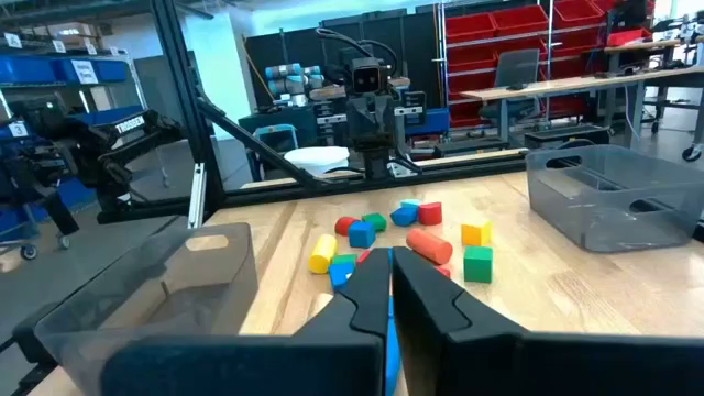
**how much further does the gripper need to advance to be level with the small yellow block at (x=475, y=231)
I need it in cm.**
33.2

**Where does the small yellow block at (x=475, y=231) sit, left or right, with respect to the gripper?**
right

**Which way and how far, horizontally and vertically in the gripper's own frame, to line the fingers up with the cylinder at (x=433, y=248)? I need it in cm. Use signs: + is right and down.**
(8.7, 15.7)

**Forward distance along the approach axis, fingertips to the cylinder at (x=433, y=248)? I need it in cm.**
29.9

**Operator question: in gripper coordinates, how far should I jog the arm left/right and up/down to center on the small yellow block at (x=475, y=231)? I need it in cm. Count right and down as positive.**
(14.9, 15.0)

